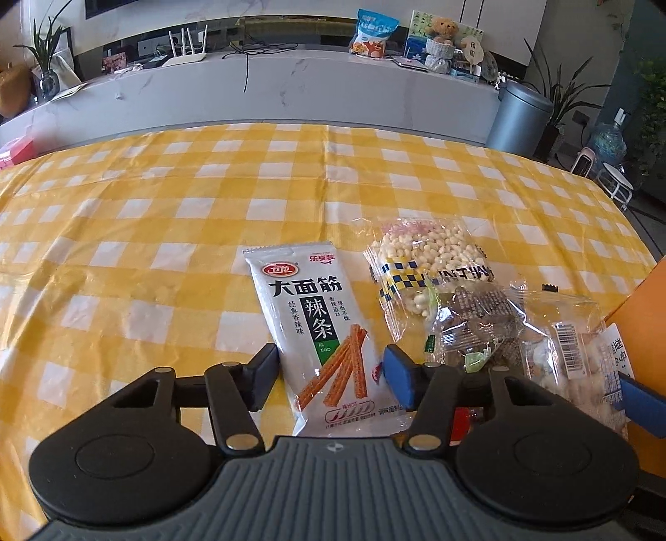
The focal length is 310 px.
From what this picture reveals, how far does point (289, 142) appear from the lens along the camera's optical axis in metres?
0.316

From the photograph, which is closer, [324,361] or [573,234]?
[324,361]

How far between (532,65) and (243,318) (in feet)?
6.409

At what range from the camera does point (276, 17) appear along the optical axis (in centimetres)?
106.6

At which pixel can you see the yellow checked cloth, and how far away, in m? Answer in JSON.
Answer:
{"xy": [166, 233], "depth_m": 0.214}

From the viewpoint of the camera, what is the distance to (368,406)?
5.47 inches

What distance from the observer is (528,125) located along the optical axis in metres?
1.063

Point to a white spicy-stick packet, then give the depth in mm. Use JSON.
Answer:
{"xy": [316, 329], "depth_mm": 166}

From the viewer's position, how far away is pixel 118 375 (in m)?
0.142

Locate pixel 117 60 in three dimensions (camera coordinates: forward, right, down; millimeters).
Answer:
(1041, -1172, -1171)

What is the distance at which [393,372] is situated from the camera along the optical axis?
0.125m

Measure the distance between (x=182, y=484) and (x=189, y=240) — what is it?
198mm

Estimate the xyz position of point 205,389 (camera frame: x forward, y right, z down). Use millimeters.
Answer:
(88, -41, 35)

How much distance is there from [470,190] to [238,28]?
4.798ft

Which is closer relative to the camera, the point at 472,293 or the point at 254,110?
the point at 472,293

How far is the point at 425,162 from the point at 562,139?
184.5 centimetres

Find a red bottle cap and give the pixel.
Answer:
(464, 420)

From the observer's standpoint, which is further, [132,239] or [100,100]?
[100,100]

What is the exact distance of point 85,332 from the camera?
0.503ft

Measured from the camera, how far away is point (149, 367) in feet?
0.489
